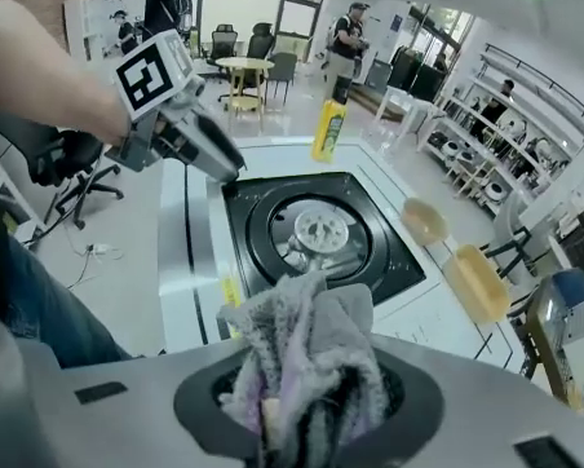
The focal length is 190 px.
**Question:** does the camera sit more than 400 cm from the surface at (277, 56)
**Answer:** no

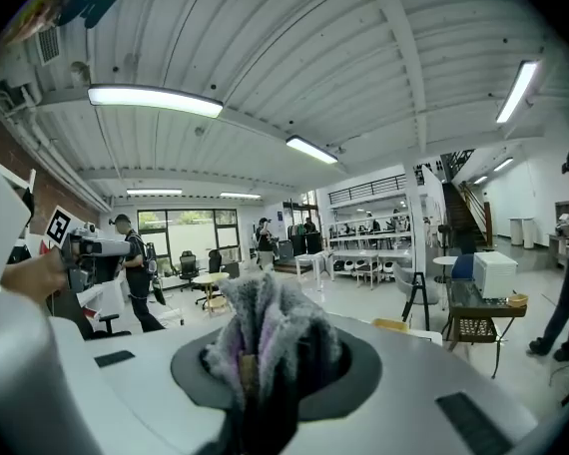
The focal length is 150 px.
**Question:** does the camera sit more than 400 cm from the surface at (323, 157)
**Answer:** no

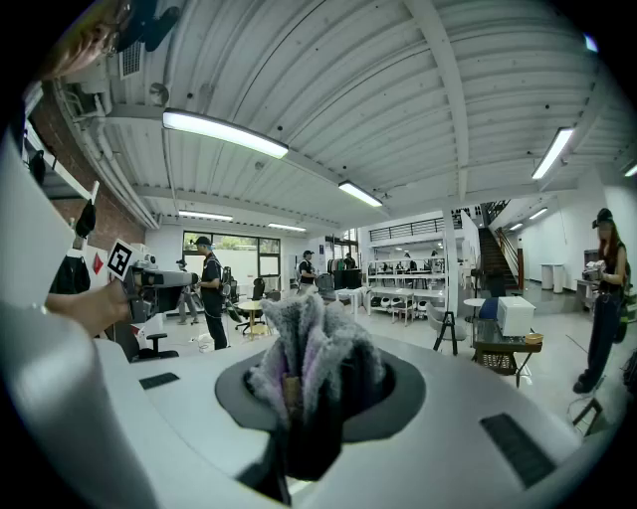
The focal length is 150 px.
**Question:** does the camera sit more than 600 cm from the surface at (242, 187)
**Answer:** no

